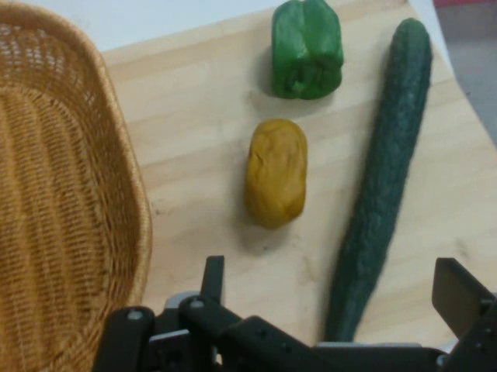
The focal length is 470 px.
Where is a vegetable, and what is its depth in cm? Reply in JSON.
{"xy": [307, 54], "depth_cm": 39.4}
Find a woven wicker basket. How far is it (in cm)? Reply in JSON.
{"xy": [74, 215], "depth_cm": 39.8}
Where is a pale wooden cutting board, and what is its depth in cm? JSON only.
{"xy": [192, 87], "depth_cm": 45.7}
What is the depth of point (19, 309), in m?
0.37
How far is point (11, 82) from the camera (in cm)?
45.1
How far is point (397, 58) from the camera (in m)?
0.42
